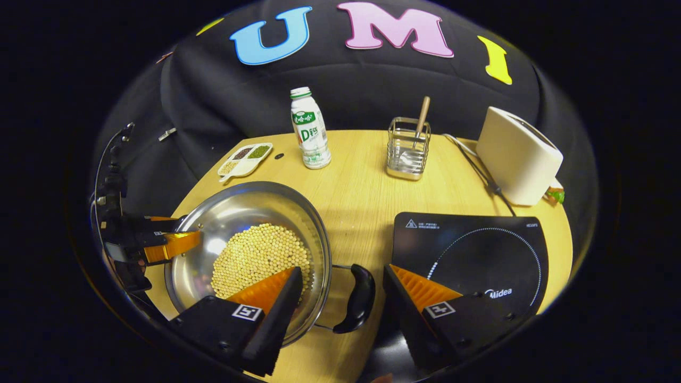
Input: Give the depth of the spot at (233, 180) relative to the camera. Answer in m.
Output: 0.407m
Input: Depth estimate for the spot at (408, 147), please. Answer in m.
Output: 0.281m
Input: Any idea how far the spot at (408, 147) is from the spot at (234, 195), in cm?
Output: 30.5cm
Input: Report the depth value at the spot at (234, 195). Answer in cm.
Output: 22.3cm
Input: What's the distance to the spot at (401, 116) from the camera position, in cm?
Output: 54.6cm
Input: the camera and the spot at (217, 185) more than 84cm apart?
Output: No
